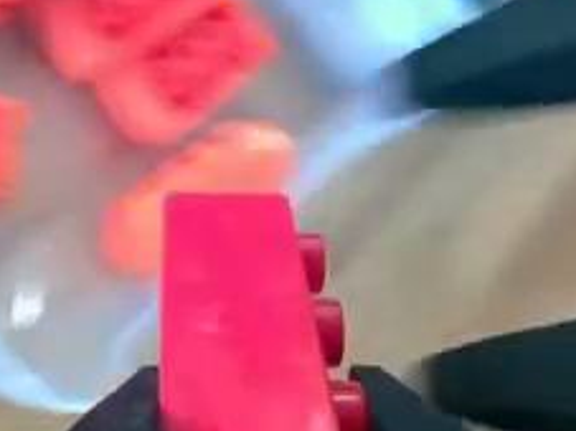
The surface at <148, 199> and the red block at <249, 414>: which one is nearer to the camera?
The red block at <249, 414> is the nearer one.
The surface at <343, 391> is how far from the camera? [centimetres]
9.6 centimetres or so.
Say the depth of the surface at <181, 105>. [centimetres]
Somewhere near 29.5 centimetres.
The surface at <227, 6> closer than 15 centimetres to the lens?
no
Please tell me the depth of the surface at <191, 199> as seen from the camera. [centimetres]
12.3 centimetres or so.
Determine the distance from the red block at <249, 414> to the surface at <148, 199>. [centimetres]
About 18.9 centimetres.
